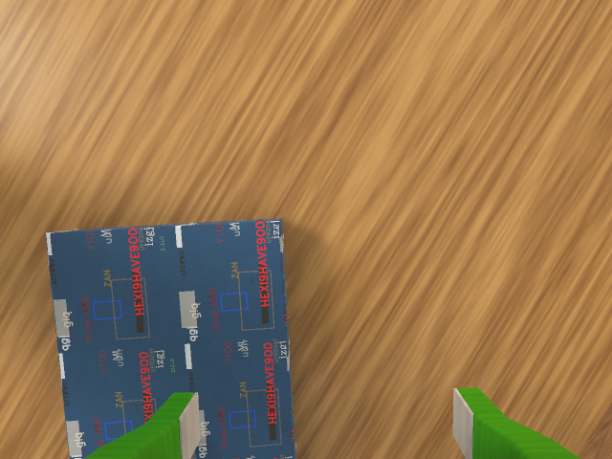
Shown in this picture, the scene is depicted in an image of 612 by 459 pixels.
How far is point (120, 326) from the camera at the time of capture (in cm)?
19.5

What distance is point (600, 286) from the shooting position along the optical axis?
228mm

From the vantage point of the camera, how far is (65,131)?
0.708 feet

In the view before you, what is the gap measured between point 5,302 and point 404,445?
238 millimetres

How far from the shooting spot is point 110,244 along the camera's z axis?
0.19 m

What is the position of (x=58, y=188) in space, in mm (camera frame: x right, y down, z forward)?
(-132, -22, 218)

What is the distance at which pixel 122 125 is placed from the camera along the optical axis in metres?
0.22

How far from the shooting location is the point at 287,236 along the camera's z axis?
0.729 feet

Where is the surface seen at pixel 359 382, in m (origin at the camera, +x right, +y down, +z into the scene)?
(0.031, 0.089, 0.229)

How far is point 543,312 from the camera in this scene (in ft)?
0.75

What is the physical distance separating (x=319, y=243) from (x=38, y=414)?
18.3 centimetres

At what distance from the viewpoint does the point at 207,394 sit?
0.652 feet

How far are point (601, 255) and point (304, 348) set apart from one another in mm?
184

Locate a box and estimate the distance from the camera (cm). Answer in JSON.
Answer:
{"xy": [175, 333], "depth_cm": 19.6}

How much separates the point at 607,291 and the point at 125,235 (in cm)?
27.1
